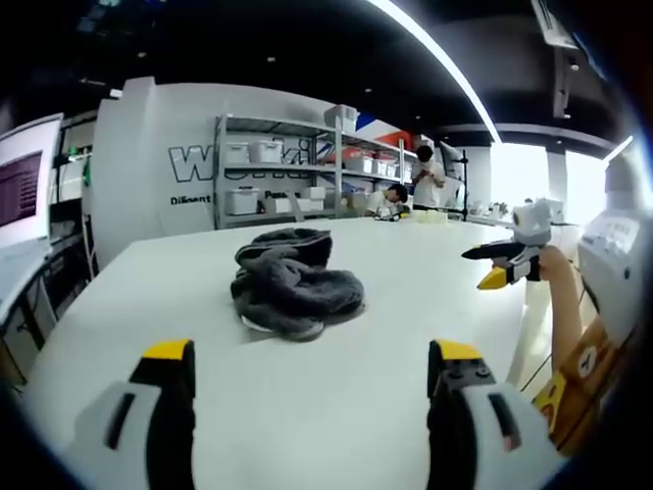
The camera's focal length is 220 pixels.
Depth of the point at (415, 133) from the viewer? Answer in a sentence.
From the viewpoint of this photo, the point at (415, 133) is 4.68 metres away.

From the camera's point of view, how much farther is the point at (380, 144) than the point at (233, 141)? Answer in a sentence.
The point at (380, 144) is more remote from the camera than the point at (233, 141) by 0.83 metres.

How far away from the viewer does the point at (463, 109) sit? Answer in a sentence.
The camera is separated from the point at (463, 109) by 3.16 metres.

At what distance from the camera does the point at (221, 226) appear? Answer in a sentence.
Measured from the camera, the point at (221, 226) is 2.17 metres away.

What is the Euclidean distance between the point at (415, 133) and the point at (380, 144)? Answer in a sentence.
Measured in 3D, the distance from the point at (415, 133) to the point at (380, 144) is 2.36 metres.

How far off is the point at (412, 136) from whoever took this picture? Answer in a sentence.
The point at (412, 136) lies at roughly 4.80 metres from the camera.

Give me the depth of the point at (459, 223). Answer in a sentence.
The distance between the lens and the point at (459, 223) is 1.40 metres.

